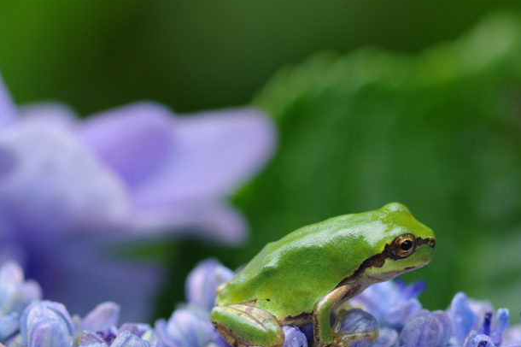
Roughly how far is the green tree frog seen at (x=317, y=280) from pixel (x=519, y=126) in the actual scene?
=> approximately 6.6 cm
I need to know which of the green tree frog and pixel (x=40, y=249) is farther from the camera.
=> pixel (x=40, y=249)
Need depth of pixel (x=327, y=132) from the camera.
=> approximately 17.8 cm
Please determine how far apart pixel (x=339, y=121) and pixel (x=40, y=249) are.
=> approximately 4.5 cm
Pixel (x=519, y=126) is how far from the camera?
=> approximately 17.5 cm
Tell me the distance between the camera and pixel (x=339, y=121).
=> approximately 17.8 cm
